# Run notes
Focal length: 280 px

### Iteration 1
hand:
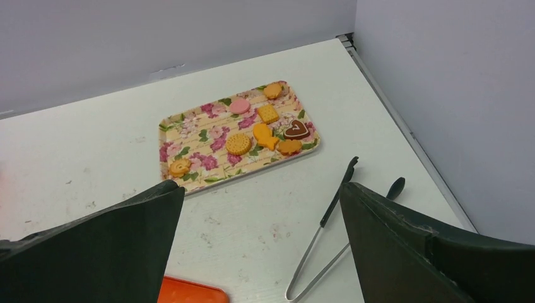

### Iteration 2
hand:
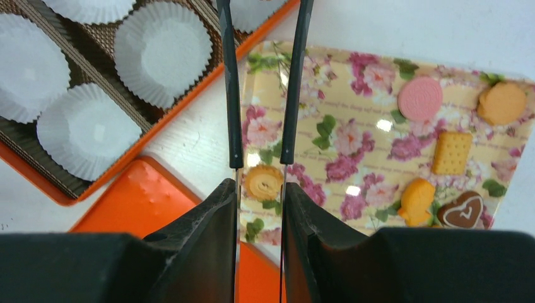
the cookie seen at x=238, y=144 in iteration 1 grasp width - 5.1 cm
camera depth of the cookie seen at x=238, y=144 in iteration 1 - 51.6 cm
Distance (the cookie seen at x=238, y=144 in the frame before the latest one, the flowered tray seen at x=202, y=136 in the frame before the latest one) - 9.4 cm
